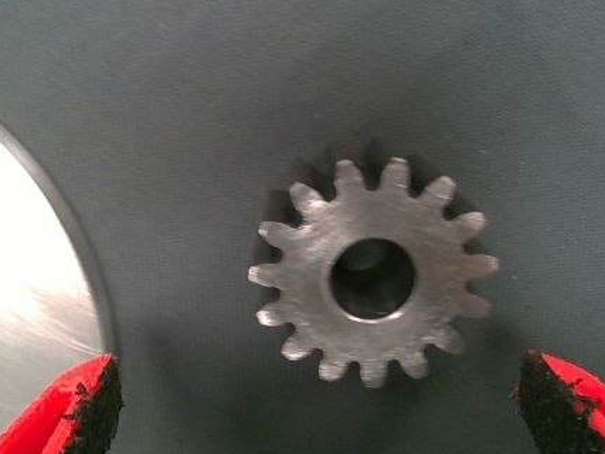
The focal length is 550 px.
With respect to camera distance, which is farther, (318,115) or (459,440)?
(459,440)

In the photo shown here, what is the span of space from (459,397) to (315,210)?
0.067 meters

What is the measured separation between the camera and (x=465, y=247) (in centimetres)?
12.0

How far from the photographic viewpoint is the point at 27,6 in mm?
106

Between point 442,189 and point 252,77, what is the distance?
44mm

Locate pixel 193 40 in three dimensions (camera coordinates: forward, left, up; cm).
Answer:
(10.8, 2.2, 3.7)

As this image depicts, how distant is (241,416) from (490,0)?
105 millimetres

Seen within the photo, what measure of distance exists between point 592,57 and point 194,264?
91 mm

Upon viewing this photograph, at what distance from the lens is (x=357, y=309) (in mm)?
102

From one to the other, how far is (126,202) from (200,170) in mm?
18

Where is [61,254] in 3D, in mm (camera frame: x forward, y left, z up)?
(111, 50, -6)

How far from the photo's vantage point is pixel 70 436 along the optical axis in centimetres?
7.2

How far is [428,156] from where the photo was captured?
11.4cm

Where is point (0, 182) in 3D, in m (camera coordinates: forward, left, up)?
(0.107, 0.061, 0.009)

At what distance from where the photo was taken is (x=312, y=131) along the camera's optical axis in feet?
0.370

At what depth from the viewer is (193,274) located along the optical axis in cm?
12.0

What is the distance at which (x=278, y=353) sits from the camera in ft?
0.413

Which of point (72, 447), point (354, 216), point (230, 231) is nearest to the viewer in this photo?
point (72, 447)

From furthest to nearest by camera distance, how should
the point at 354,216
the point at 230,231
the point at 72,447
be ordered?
the point at 230,231 > the point at 354,216 > the point at 72,447

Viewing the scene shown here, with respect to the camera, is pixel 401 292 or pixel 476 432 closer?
pixel 401 292

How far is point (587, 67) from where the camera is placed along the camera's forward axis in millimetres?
111

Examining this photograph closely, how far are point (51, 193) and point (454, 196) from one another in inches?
3.31
